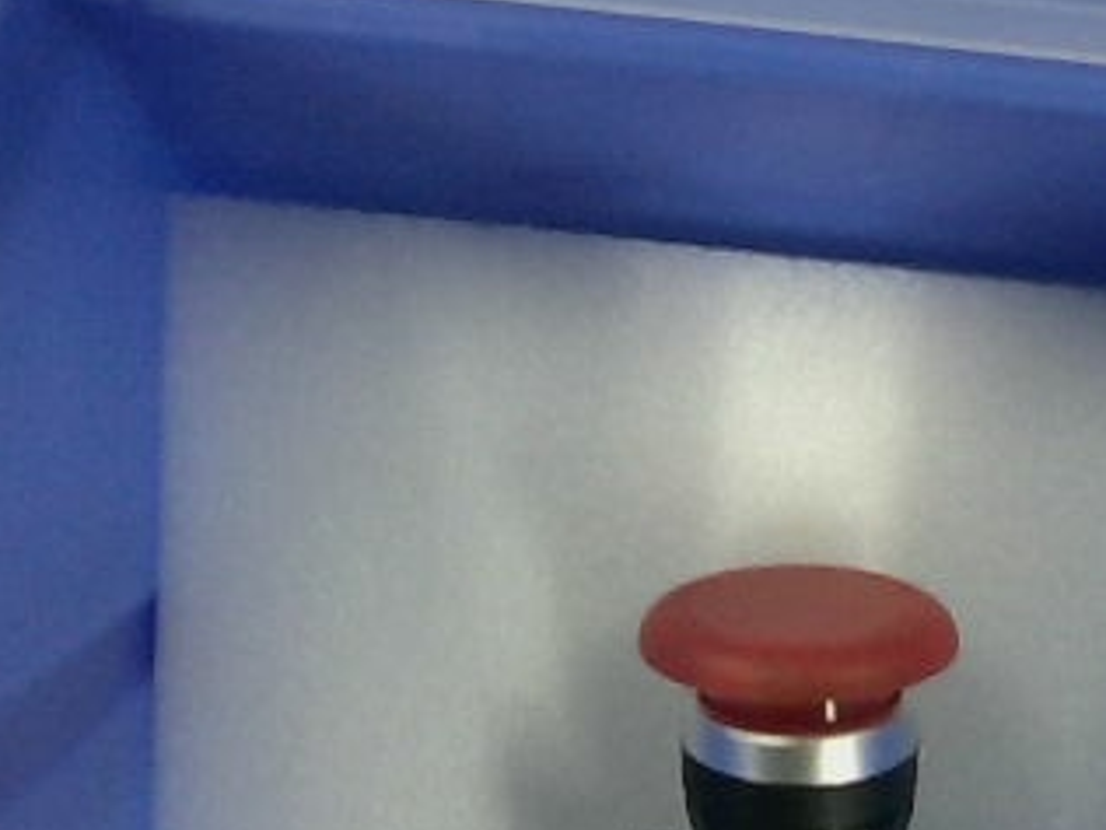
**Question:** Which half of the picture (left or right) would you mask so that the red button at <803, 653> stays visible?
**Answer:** Left

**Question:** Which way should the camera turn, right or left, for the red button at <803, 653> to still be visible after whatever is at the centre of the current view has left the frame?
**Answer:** Right

